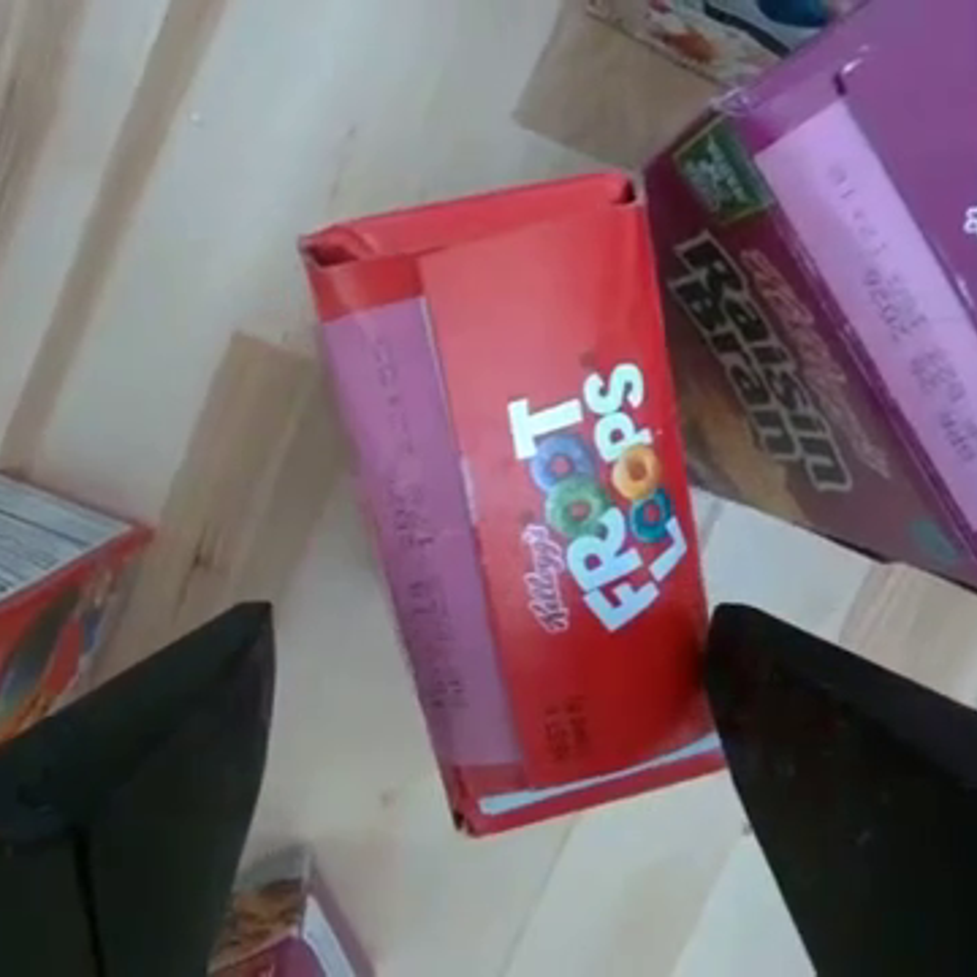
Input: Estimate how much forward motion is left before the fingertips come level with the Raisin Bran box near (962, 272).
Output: 0.3in.
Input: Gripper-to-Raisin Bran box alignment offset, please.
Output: 2.1in right, 1.7in up.
